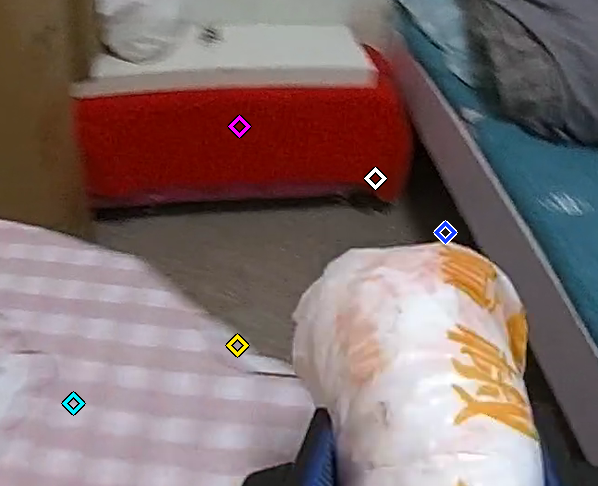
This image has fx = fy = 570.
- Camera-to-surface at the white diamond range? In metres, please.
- 1.40 metres
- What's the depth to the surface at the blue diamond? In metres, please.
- 1.44 metres
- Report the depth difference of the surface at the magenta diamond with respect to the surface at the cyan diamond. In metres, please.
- 1.02 metres
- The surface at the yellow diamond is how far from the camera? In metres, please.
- 0.26 metres
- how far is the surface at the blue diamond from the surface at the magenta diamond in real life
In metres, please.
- 0.60 metres
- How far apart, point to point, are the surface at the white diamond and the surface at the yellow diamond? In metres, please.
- 1.18 metres
